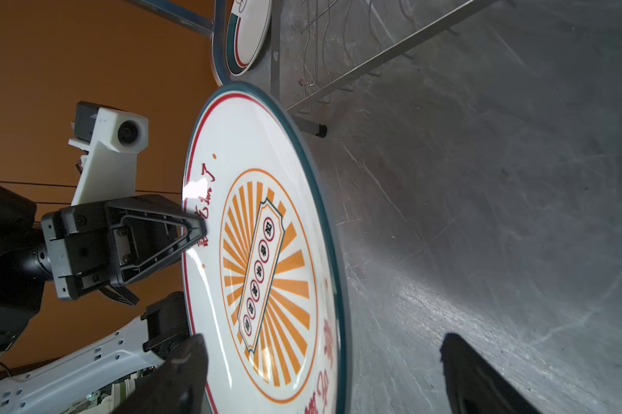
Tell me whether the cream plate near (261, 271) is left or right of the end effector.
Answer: Going by the photo, left.
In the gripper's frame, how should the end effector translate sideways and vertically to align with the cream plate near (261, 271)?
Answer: Go 3cm to the left and 2cm down.
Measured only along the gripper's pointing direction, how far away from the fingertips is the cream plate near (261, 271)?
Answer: Around 6cm to go.
